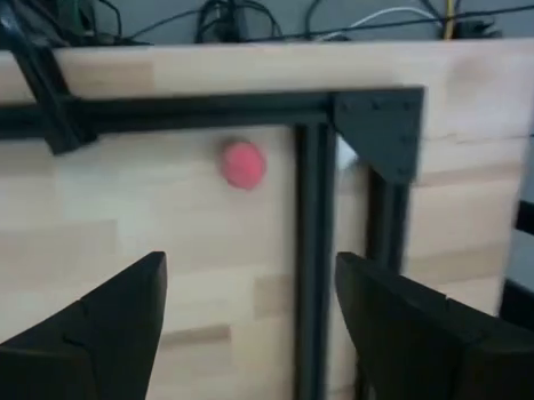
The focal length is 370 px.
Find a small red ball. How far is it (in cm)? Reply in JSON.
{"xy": [244, 162], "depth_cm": 21.9}
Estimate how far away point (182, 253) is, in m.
0.252
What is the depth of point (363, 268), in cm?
9.3
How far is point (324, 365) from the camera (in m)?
0.279
